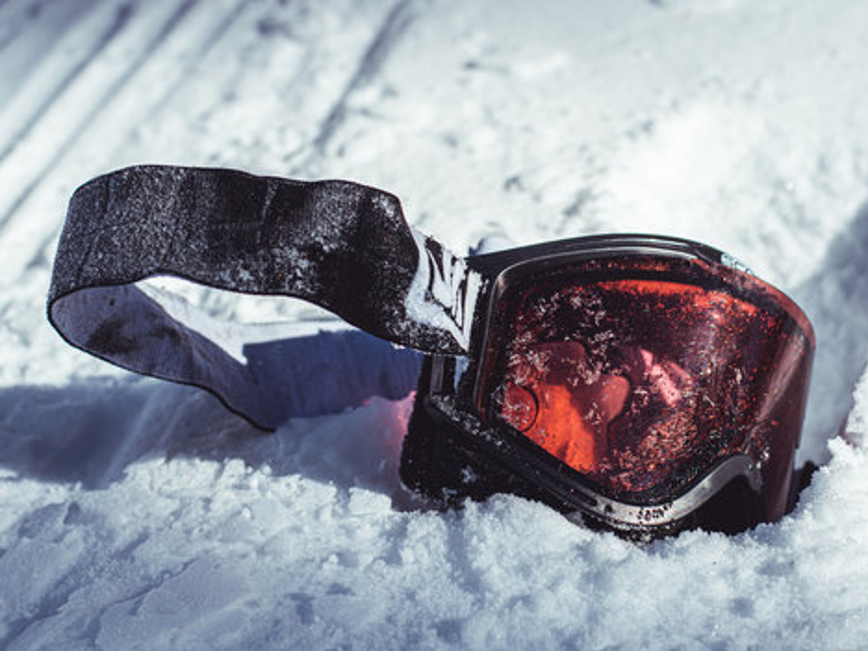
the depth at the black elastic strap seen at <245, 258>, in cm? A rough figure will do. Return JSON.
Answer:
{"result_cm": 41}
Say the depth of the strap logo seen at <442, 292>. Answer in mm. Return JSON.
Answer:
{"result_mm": 439}
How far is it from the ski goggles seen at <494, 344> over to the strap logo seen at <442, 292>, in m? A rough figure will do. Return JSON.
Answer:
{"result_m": 0.05}
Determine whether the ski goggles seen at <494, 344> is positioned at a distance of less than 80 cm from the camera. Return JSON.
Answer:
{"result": true}
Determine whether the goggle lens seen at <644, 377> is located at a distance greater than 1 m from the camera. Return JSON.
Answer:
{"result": false}
